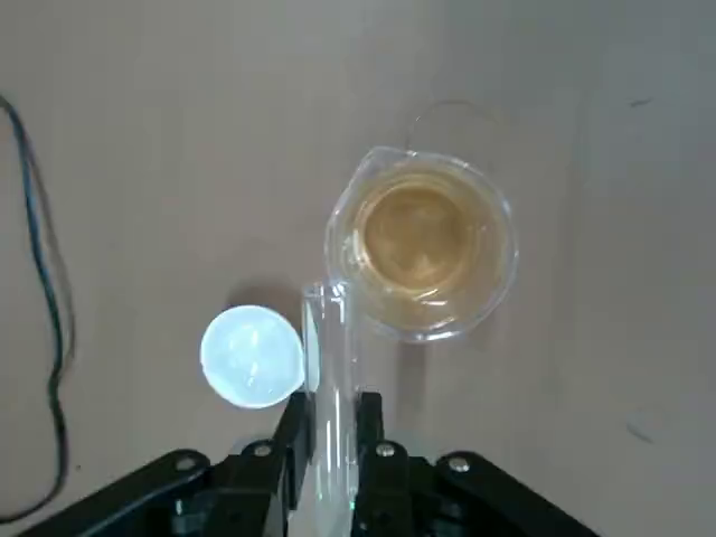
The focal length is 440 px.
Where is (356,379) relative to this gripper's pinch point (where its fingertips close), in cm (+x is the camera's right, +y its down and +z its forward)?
(0.7, -1.6, -1.5)

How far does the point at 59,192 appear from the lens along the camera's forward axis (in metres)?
0.29

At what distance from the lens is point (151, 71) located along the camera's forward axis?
10.79 inches

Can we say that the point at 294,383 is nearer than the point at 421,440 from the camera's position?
Yes

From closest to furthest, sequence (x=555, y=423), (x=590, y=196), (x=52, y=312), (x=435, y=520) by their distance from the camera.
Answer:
(x=435, y=520)
(x=590, y=196)
(x=555, y=423)
(x=52, y=312)

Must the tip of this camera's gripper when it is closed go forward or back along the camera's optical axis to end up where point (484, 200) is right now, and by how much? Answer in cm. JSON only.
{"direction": "forward", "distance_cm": 5.8}

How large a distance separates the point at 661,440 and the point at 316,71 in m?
0.32

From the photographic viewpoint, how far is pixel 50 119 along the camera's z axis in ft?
0.94

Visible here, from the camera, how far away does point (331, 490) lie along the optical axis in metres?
0.14

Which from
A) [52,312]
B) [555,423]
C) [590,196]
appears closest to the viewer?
[590,196]

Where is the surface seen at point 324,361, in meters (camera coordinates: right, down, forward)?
(-0.011, 0.028, 0.138)

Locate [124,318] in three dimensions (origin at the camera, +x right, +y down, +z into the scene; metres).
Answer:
(-0.165, 0.031, 0.302)

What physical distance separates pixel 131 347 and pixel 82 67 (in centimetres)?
18.8

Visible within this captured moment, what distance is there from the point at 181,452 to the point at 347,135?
0.688 feet

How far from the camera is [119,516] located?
0.09 meters

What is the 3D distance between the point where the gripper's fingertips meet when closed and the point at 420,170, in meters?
0.10

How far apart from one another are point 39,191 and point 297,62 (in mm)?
197

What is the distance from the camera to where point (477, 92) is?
0.26 meters

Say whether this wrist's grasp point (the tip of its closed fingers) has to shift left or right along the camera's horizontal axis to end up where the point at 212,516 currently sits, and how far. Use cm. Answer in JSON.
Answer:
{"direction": "left", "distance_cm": 1.9}

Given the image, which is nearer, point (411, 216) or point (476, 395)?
point (411, 216)

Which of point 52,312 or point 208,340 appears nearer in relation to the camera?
point 208,340

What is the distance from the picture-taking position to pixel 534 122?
0.838ft

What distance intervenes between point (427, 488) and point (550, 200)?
21.1cm

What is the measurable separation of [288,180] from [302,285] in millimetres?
68

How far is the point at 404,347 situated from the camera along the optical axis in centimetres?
28.5

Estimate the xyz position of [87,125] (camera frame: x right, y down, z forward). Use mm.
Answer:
(-179, -98, 284)

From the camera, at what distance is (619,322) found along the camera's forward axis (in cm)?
26.9
